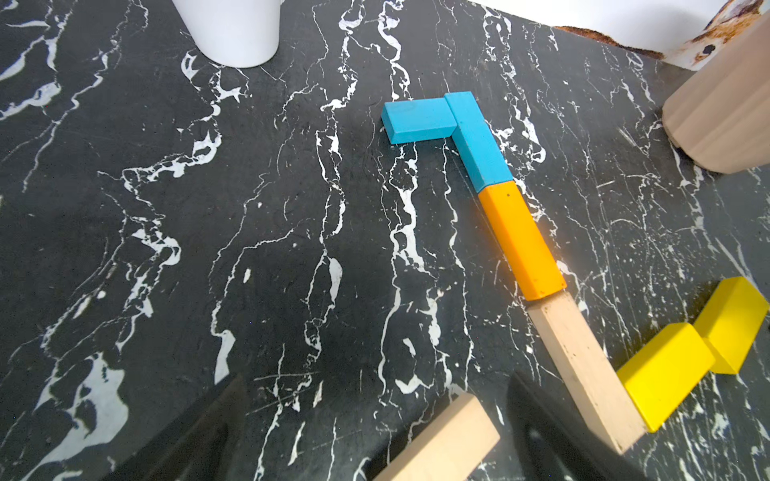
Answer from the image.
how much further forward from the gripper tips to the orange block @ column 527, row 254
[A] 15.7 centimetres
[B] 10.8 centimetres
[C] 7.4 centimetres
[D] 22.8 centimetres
[B] 10.8 centimetres
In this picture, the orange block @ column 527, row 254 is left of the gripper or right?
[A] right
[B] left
[A] right
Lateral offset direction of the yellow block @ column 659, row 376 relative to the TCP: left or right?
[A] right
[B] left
[A] right
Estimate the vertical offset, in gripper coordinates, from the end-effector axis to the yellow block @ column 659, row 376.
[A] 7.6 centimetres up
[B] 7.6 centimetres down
[B] 7.6 centimetres down
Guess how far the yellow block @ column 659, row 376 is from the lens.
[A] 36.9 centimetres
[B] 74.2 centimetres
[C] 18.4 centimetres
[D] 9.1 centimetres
[C] 18.4 centimetres
